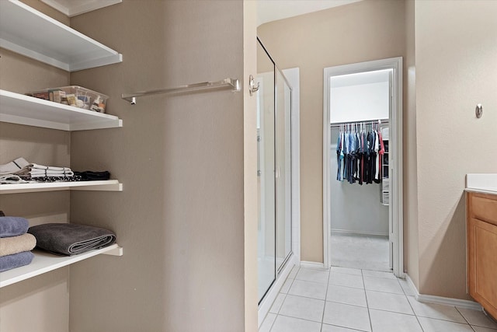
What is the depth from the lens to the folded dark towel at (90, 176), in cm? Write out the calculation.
Edge pixels: (74, 175), (110, 175)
Physical size across the line of sight ≈ 18.8 cm
Size in the image = 110 − 74 = 36 px
Focal length ≈ 250 px
Distance from the camera = focal length × physical size ÷ size in the image = 250 × 18.8 ÷ 36 = 130.6 cm
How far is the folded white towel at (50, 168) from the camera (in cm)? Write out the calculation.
Edge pixels: (28, 167), (70, 169)
Physical size across the line of sight ≈ 18.3 cm
Size in the image = √((70 − 28)² + (169 − 167)²) = 42 px
Distance from the camera = focal length × physical size ÷ size in the image = 250 × 18.3 ÷ 42 = 108.9 cm
